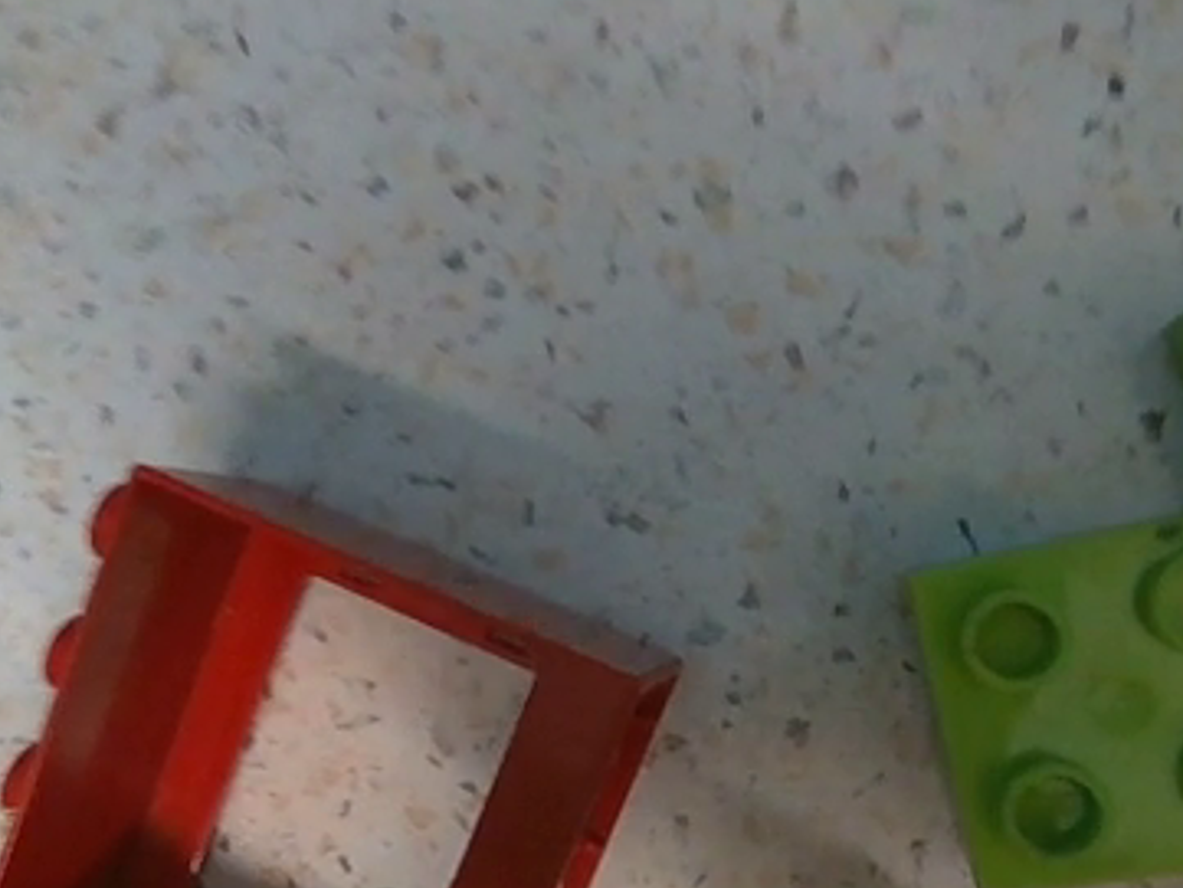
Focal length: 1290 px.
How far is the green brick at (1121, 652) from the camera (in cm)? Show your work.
Physical span ≈ 3.1 cm
Opposite edges: (1098, 534), (1165, 872)
Span in the image = √((1165 - 1098)² + (872 - 534)²) = 345 px
Depth = focal length · physical span / span in the image = 1290 · 3.1 / 345 = 11.6 cm
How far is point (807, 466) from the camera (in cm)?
14.2
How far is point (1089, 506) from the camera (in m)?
0.133
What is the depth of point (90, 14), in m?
0.171
